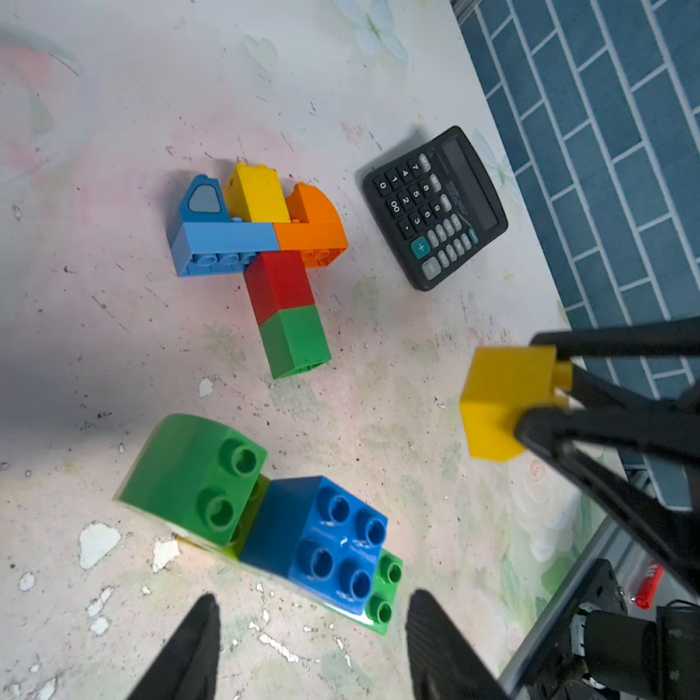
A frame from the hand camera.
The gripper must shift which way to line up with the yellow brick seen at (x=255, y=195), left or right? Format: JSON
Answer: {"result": "left"}
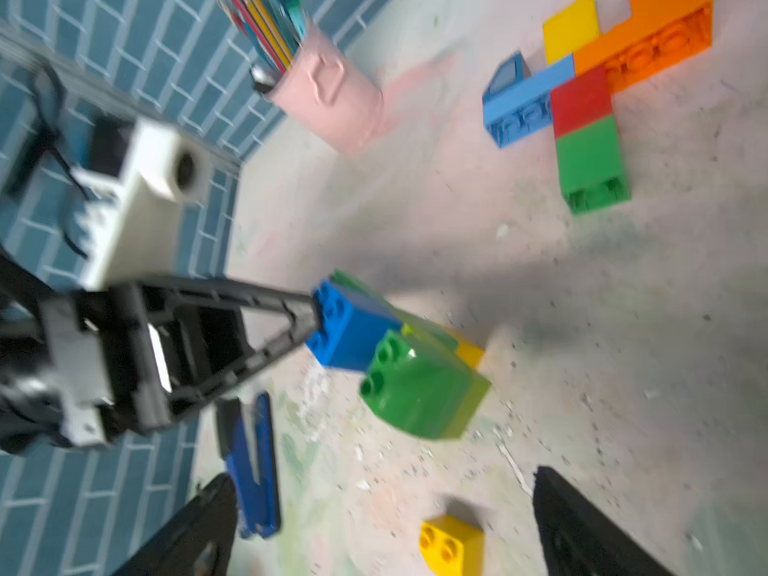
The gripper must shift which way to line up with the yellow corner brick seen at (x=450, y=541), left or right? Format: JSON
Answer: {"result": "right"}
